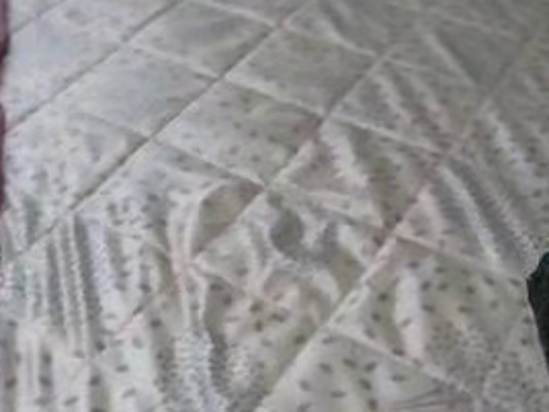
Relative to the camera, pixel [519, 410] sits at a depth of 47.0 cm.
From the look of it, pixel [203, 386] is 46.5 cm from the camera.
Looking through the camera, pixel [197, 257] is about 53.7 cm away.
Along the camera's viewing axis, pixel [279, 105] is 66.2 cm out.
Of pixel [269, 267] and pixel [425, 150], the one farther from the camera is pixel [425, 150].
Looking through the camera, pixel [408, 175] is about 61.0 cm away.
